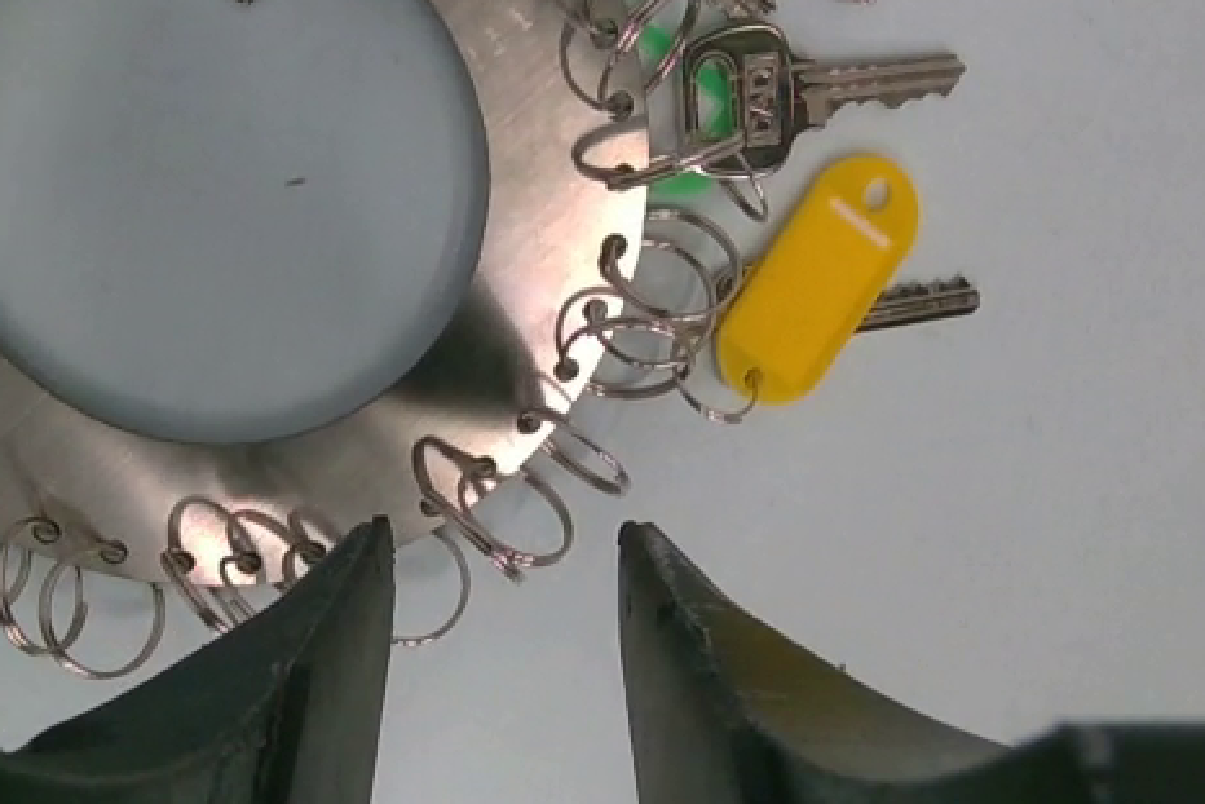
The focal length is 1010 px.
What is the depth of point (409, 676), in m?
0.192
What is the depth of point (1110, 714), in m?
0.228
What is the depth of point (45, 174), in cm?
15.4
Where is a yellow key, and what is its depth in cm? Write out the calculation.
Position in the image: (823, 280)
Edge pixels: (737, 389), (898, 164)
Size in the image = sqrt((898 - 737)**2 + (389 - 164)**2) = 277 px
True size ~ 4.9 cm
Distance from the camera = focal length * true size / size in the image = 1010 * 4.9 / 277 = 17.9 cm
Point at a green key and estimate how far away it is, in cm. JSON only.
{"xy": [717, 94], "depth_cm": 16.9}
